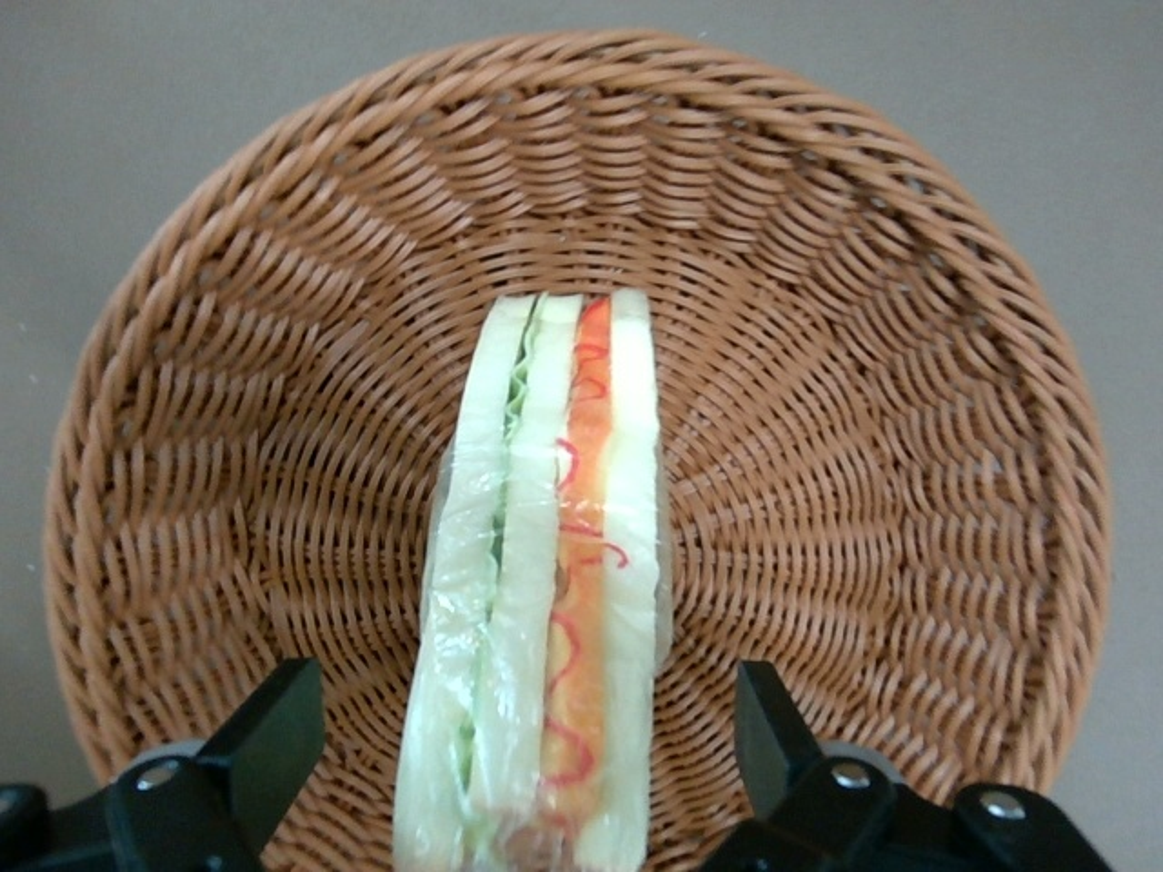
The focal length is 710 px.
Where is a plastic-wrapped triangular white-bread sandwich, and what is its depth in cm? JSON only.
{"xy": [546, 600], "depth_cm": 14.6}
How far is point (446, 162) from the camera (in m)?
0.198
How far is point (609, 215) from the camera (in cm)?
22.3
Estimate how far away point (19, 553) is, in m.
0.240
